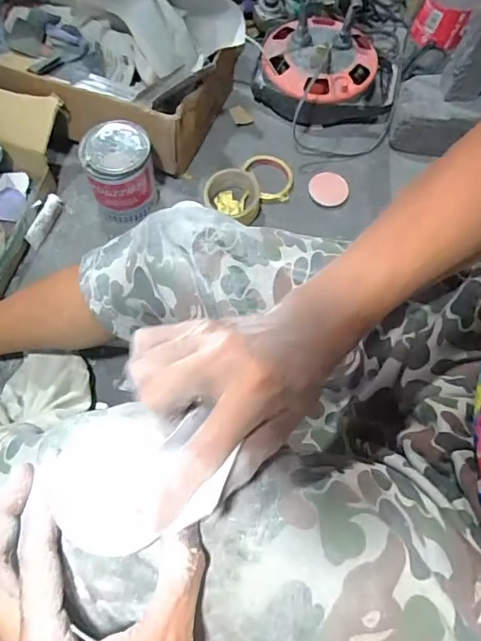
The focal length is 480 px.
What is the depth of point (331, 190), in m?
0.816
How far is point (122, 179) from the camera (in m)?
0.721
